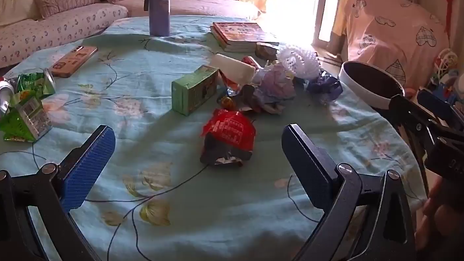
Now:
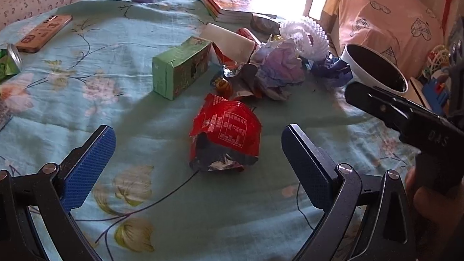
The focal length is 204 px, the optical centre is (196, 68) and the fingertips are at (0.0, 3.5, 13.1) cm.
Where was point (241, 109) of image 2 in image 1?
[238, 117]
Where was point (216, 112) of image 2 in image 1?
[219, 119]
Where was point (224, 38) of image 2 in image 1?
[229, 65]
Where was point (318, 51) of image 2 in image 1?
[309, 71]
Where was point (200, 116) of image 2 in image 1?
[208, 124]
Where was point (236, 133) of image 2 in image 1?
[234, 133]
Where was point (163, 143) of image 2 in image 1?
[180, 146]
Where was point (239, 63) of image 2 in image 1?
[241, 85]
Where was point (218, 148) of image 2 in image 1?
[222, 147]
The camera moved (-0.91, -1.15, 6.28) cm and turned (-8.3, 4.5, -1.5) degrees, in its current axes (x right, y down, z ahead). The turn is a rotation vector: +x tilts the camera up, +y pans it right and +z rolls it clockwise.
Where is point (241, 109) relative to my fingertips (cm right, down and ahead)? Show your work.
Same point in image 1: (238, 117)
Lens distortion: small
Without the rotation = (238, 117) rotated by (8.3, -4.5, 1.5) degrees = (220, 87)
Shift in y = 87 - 109 = -22 px
Pixels from centre = 87 - 68 = 19 px
Depth = (focal length * move down - pixels from centre * move ahead) / shift = (204 * (-1.15) - 19 * 6.28) / (-22) = (-234.6 - 119.32) / (-22) = -353.92 / (-22) = 16.1 cm
Right of the camera: about 3.7 cm
Down from the camera: about 3.4 cm
Offset = (right, down, depth) - fingertips = (3.7, 3.4, 16.1) - (0.0, 3.5, 13.1) = (3.7, -0.1, 3.0) cm
Would the fingertips close on that exact spot? no
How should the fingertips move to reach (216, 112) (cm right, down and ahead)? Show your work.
Same point in image 1: (219, 119)
Lens distortion: small
Without the rotation = (219, 119) rotated by (8.3, -4.5, 1.5) degrees = (202, 89)
Shift in y = 89 - 112 = -23 px
Pixels from centre = 89 - 68 = 21 px
Depth = (focal length * move down - pixels from centre * move ahead) / shift = (204 * (-1.15) - 21 * 6.28) / (-23) = (-234.6 - 131.88) / (-23) = -366.48 / (-23) = 15.9 cm
Right of the camera: about 1.6 cm
Down from the camera: about 3.6 cm
Offset = (right, down, depth) - fingertips = (1.6, 3.6, 15.9) - (0.0, 3.5, 13.1) = (1.6, 0.1, 2.8) cm
Would the fingertips close on that exact spot? no
